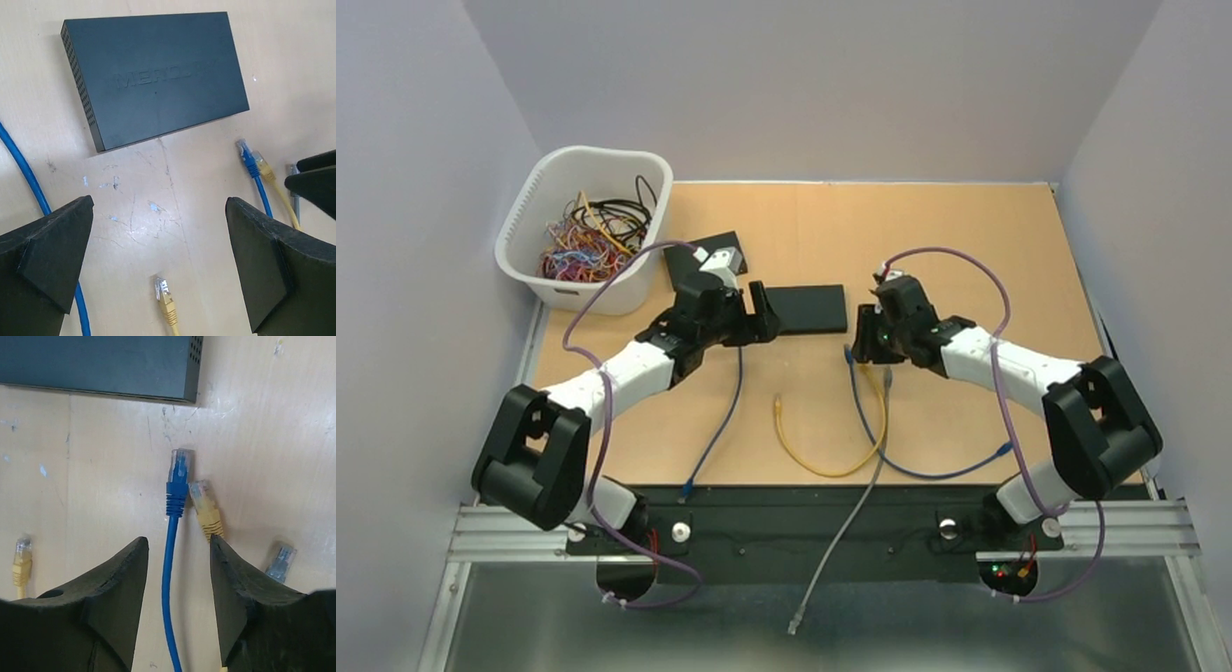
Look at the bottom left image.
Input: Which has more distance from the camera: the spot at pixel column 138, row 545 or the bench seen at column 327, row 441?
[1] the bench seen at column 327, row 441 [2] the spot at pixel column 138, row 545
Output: 1
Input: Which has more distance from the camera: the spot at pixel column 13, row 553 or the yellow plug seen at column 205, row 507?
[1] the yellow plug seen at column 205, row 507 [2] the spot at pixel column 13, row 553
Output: 2
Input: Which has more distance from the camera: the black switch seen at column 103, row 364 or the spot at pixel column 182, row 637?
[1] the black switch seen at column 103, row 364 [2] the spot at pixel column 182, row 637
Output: 2
